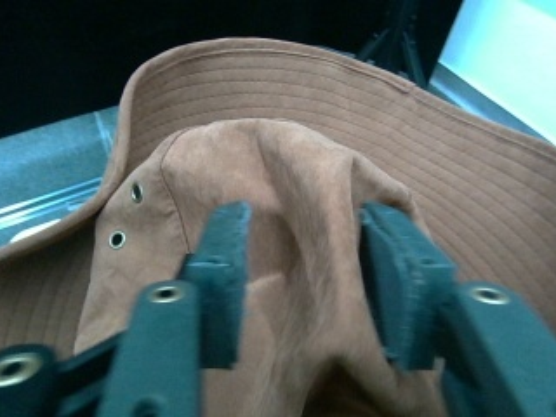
lens-to-spot at pixel (542, 42) distance: 1214 mm
the spot at pixel (548, 33) distance from viewpoint: 1190 mm
depth order the spot at pixel (492, 32) vs the spot at pixel (56, 61) - farther: the spot at pixel (492, 32)
the spot at pixel (7, 231) camera depth: 1171 mm
true distance the spot at pixel (63, 86) to the spot at pixel (7, 231): 494 mm
camera range to the spot at pixel (59, 87): 1156 mm
sensor-to-spot at pixel (63, 86) distance: 1157 mm
